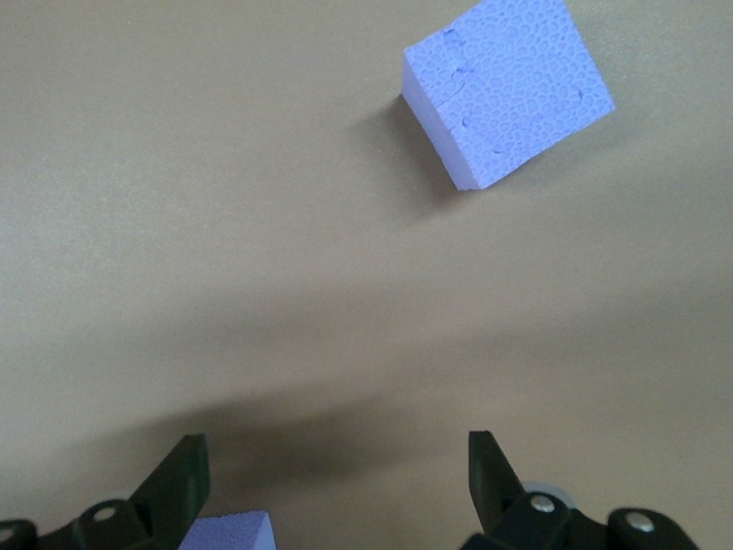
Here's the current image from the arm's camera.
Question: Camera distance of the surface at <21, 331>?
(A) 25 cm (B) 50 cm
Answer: (A)

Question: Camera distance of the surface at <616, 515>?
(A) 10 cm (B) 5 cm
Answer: (A)

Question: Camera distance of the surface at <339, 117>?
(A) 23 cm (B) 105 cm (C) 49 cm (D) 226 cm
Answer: (A)

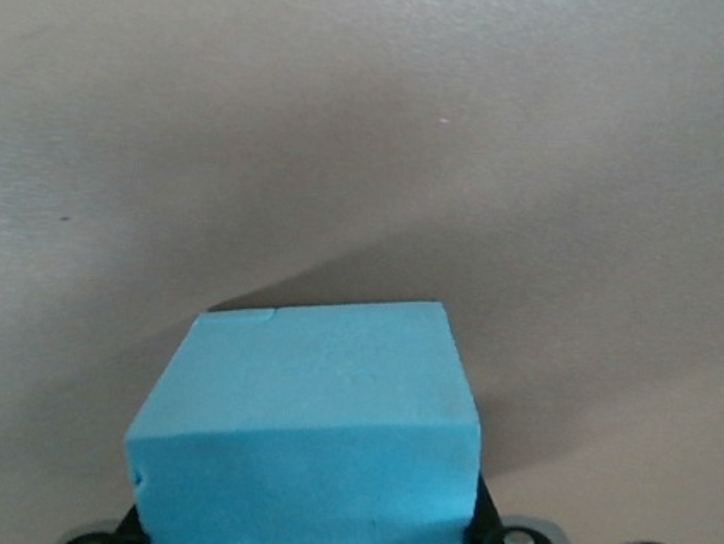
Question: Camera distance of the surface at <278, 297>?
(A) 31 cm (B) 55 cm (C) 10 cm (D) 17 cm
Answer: (D)

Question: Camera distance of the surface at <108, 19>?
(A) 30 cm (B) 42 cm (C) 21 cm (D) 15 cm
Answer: (D)

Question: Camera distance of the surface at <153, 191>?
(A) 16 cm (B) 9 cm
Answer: (A)

